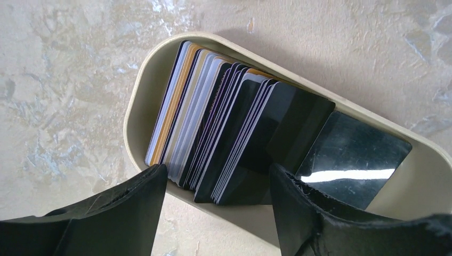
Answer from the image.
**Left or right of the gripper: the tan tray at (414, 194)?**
right

